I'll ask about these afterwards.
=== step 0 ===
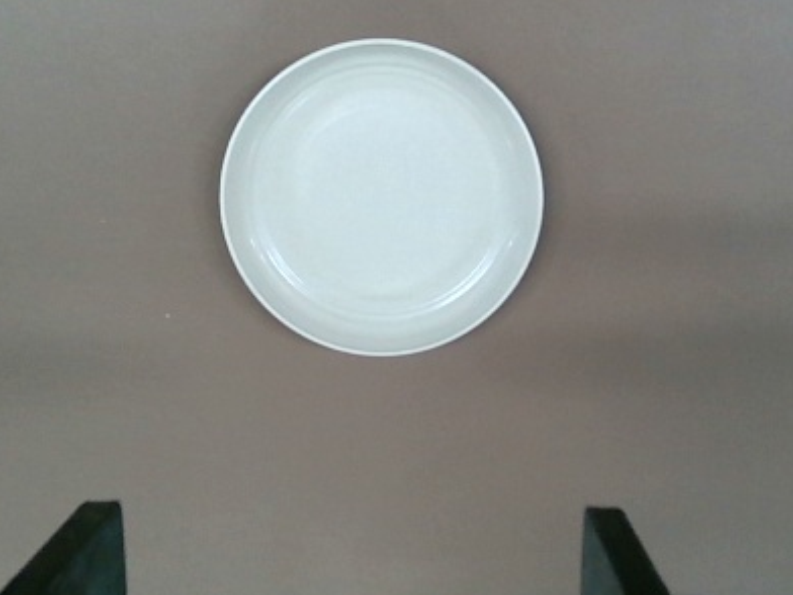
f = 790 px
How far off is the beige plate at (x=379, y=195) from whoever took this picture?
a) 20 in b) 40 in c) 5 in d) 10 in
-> a
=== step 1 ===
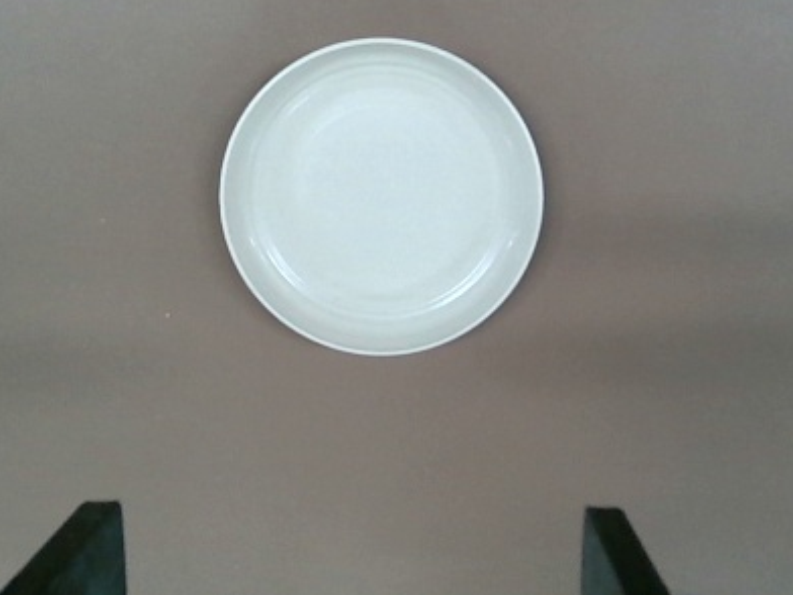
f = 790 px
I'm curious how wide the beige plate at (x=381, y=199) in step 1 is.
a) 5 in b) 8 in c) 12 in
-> b
